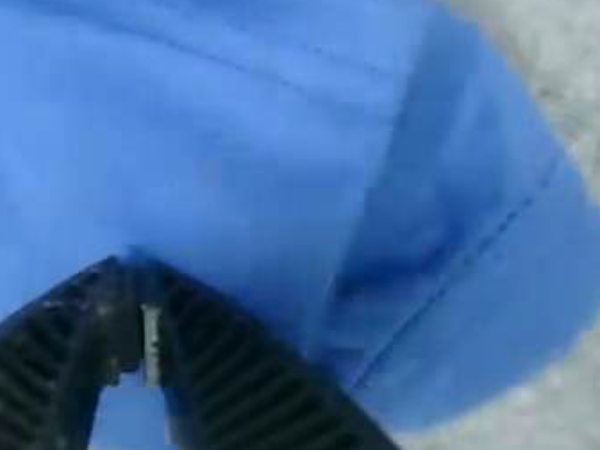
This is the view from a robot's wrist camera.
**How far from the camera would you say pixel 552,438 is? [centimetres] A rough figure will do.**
Estimated at 19 centimetres.

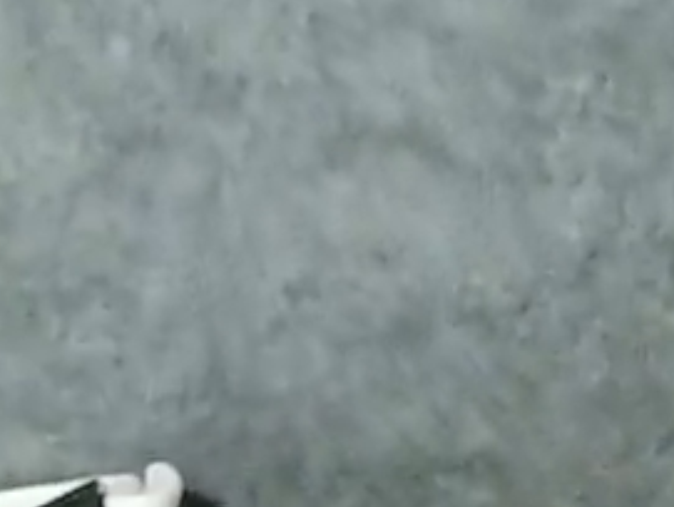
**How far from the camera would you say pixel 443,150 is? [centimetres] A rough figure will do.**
Estimated at 13 centimetres.

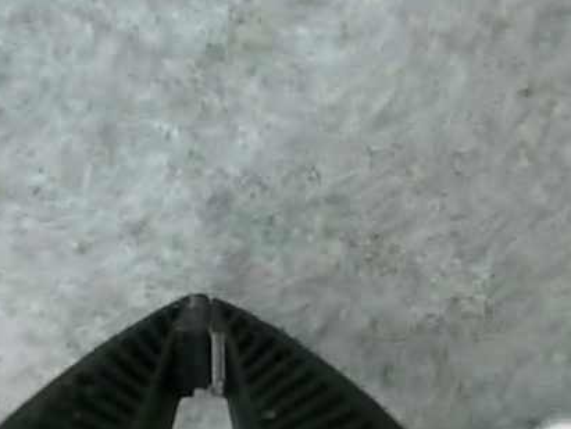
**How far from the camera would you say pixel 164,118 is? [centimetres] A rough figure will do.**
Estimated at 12 centimetres.

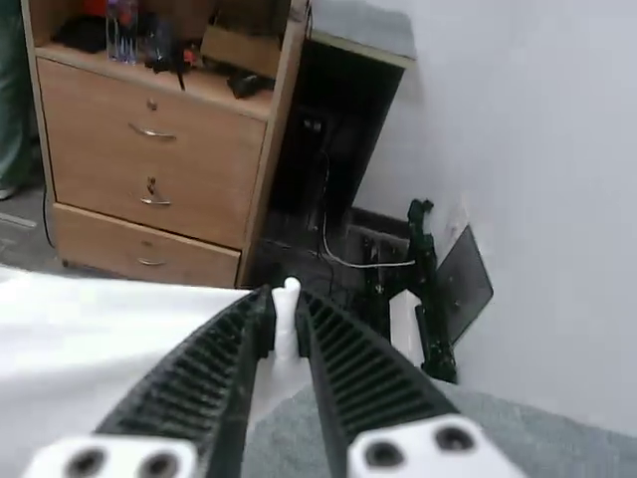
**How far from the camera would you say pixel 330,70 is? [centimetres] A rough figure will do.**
Estimated at 140 centimetres.

